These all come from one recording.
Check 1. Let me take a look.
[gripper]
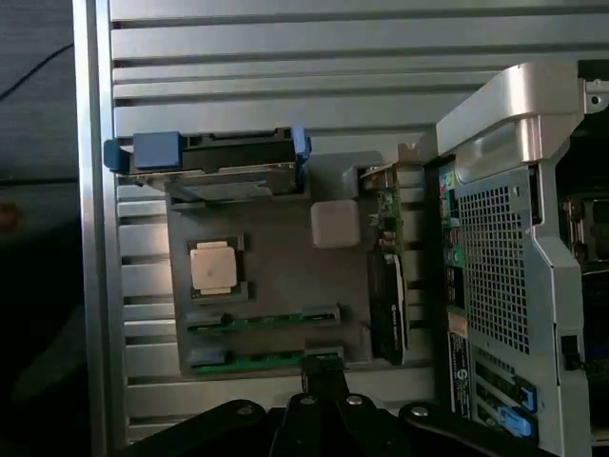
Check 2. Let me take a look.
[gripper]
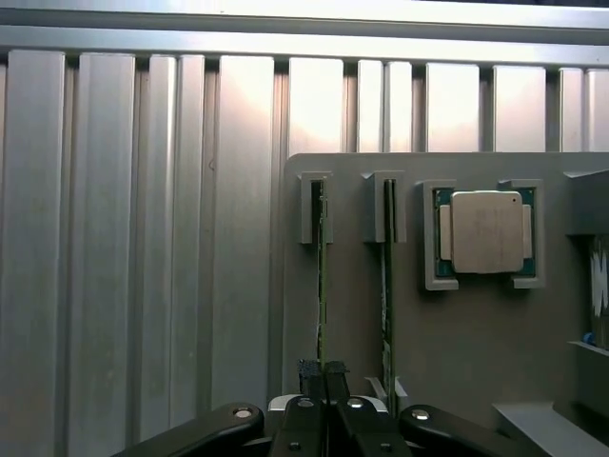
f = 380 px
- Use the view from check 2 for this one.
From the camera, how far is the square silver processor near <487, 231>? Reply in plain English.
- I'd say 7.6 inches.
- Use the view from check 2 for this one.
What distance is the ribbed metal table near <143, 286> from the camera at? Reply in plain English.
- It's 8.3 inches away.
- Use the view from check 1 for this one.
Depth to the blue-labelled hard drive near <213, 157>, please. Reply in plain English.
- Somewhere near 8.7 inches.
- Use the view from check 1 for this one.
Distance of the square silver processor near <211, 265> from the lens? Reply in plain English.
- 13.9 inches from the camera.
